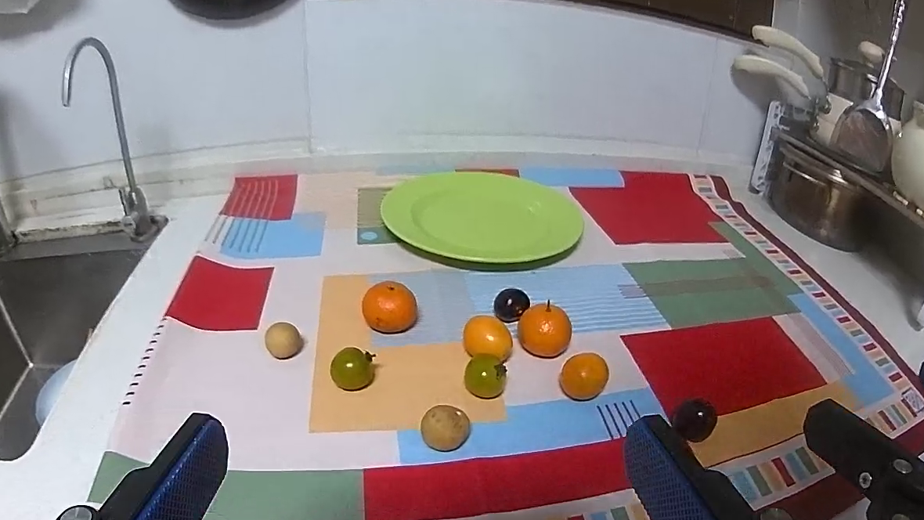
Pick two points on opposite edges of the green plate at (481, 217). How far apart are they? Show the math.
True span ~ 21.9 cm
Edge pixels: (380, 220), (583, 220)
Span in the image = 583 - 380 = 203 px
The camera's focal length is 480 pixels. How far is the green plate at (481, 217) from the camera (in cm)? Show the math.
Distance = focal length * true span / span in the image = 480 * 21.9 / 203 = 51.8 cm
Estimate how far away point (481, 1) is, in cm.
51.6
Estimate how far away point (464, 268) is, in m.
0.45
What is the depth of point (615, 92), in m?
0.60
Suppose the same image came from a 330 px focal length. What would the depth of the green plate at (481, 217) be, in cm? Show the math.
Distance = focal length * true span / span in the image = 330 * 21.9 / 203 = 35.6 cm
